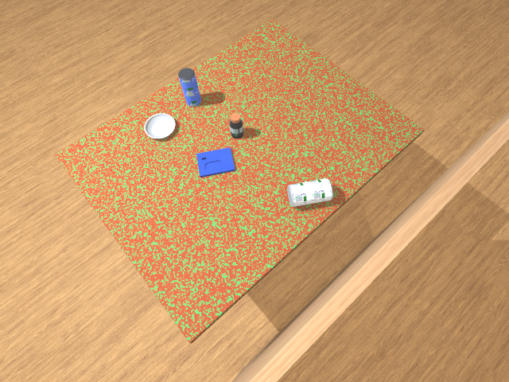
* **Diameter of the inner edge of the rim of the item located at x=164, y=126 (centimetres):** 9.6
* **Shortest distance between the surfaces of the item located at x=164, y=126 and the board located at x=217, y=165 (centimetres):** 11.7
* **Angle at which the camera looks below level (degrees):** 65
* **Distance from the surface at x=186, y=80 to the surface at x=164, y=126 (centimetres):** 17.7
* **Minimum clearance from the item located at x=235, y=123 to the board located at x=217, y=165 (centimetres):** 4.2
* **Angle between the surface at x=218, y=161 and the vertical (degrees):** 81
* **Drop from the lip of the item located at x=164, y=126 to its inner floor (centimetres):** 1.6
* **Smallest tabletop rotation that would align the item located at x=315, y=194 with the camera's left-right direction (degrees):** 10
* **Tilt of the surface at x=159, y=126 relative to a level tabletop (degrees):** 1
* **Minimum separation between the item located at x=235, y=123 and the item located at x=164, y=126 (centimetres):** 18.8
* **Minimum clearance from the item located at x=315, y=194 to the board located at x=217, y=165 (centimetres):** 17.9
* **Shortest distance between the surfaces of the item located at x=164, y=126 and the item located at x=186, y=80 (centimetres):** 7.8
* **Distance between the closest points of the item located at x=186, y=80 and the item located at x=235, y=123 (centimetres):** 16.4
